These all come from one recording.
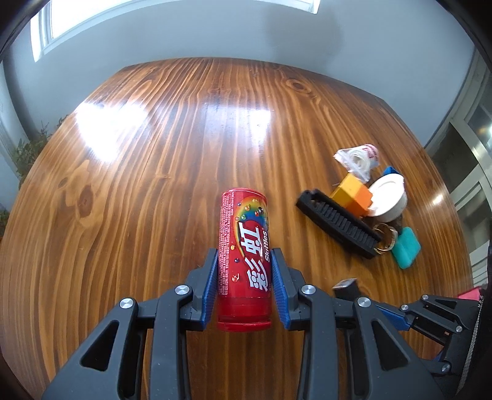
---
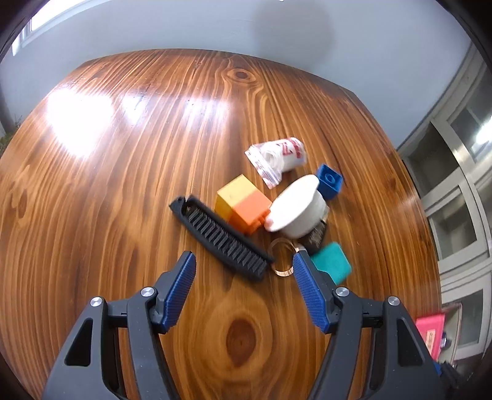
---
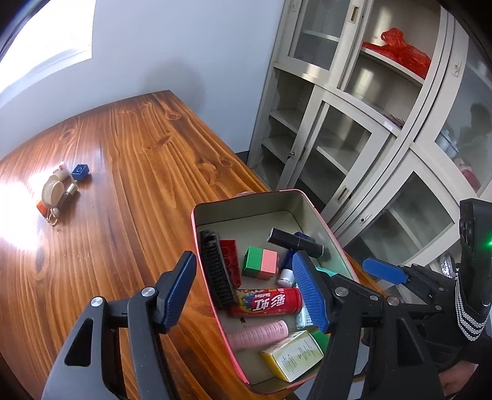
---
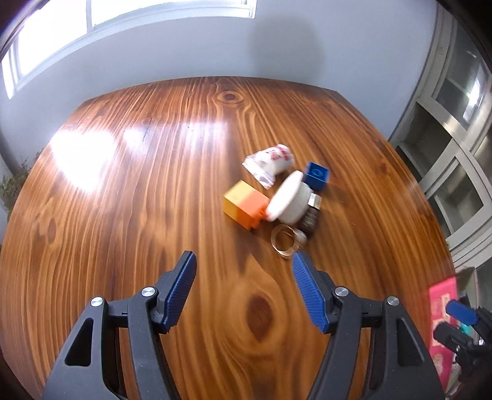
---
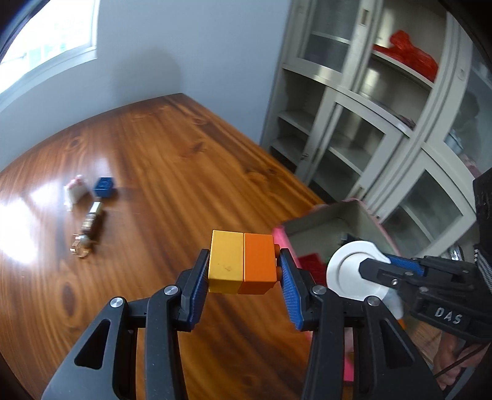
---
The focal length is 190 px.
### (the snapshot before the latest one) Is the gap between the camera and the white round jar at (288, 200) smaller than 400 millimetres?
yep

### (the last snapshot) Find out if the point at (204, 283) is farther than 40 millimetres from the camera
yep

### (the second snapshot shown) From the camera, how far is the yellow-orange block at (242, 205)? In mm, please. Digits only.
157

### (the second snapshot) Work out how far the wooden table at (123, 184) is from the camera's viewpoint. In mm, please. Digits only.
173

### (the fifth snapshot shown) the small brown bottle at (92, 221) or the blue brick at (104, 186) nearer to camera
small brown bottle

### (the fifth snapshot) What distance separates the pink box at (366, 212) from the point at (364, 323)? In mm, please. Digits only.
271

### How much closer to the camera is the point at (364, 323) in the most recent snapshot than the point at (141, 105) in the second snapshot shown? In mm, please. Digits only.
184

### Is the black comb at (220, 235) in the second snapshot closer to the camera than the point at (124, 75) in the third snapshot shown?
yep

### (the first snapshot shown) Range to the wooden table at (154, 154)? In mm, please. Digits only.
211

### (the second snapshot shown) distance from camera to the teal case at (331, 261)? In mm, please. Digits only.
167

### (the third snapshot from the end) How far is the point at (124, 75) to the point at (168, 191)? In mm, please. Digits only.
688

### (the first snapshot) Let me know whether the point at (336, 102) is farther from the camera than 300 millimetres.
yep

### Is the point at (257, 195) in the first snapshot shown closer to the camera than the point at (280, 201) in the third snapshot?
yep

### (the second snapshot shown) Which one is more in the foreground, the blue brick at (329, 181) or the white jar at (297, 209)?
white jar

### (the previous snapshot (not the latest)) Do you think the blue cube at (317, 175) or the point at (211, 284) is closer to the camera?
point at (211, 284)

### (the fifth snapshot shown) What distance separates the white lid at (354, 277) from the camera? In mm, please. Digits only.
138

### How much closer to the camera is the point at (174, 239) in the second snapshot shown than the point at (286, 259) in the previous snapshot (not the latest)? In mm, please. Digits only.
40

